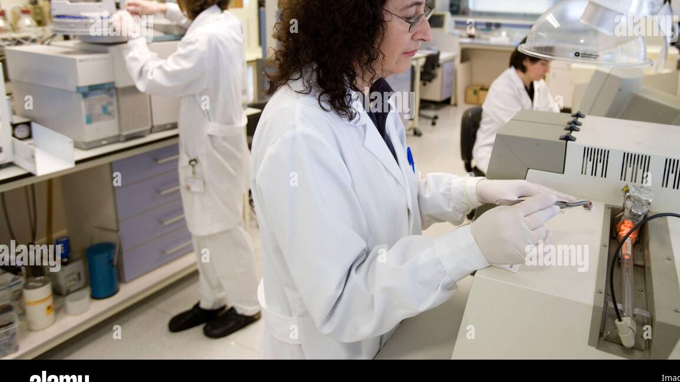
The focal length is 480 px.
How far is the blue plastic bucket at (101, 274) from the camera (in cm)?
202.7
